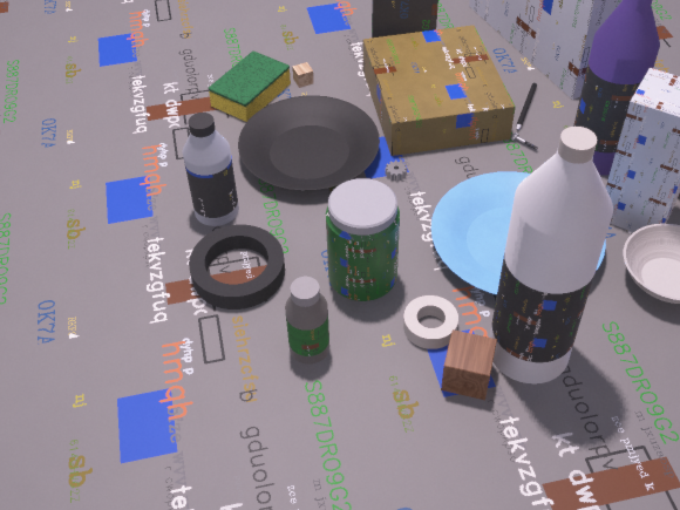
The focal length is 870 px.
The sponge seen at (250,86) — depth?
About 48.5 inches

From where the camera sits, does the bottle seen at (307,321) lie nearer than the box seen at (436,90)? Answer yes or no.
Yes

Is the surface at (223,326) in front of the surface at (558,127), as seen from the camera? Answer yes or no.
Yes

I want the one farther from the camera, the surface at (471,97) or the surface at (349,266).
The surface at (471,97)

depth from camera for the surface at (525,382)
About 37.1 inches

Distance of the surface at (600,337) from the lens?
About 38.6 inches

